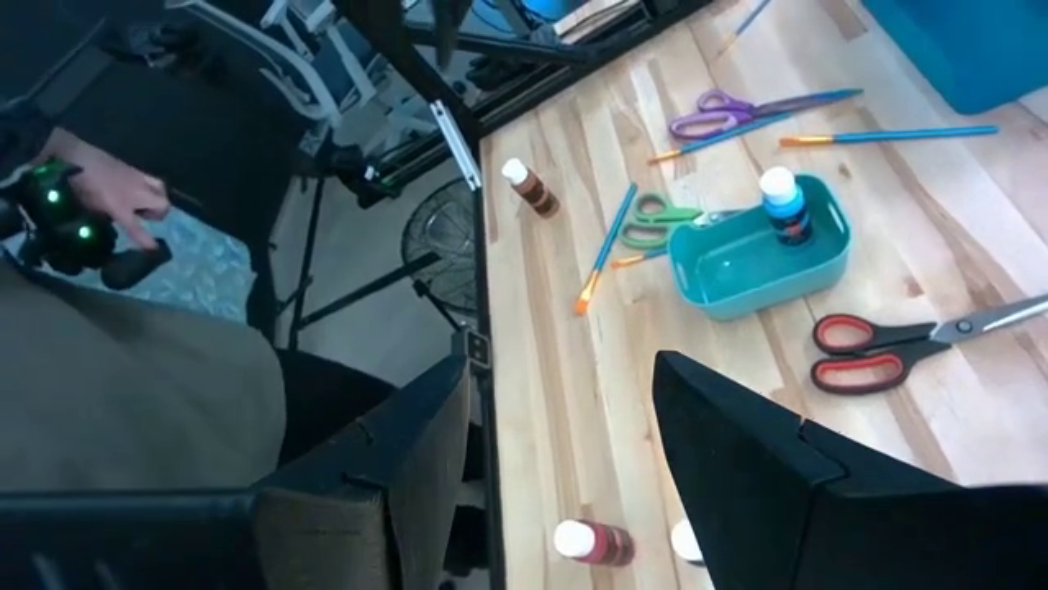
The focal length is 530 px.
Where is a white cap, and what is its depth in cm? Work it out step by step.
Pixel: (573, 535)
Edges: (554, 539), (595, 539)
Span in pixels = 595 − 554 = 41 px
Physical span ≈ 3.3 cm
Distance = focal length × physical span ÷ span in pixels = 530 × 3.3 ÷ 41 = 42.7 cm
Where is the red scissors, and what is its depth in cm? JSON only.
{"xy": [893, 346], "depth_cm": 44.0}
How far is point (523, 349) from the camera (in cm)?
67.0
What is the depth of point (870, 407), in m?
0.436
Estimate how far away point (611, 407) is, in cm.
56.7
